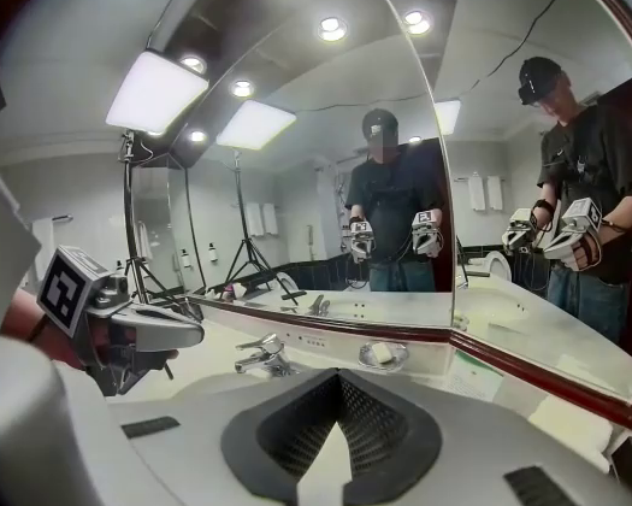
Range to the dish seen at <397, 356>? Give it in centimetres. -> approx. 32.2 centimetres
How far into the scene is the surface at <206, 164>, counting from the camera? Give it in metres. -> approx. 1.590 metres
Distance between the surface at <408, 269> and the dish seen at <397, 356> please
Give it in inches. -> approx. 27.7 inches
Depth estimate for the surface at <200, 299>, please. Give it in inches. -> approx. 37.9 inches
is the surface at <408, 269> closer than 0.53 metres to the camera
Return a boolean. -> false
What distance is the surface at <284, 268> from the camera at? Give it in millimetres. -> approx. 2303 millimetres
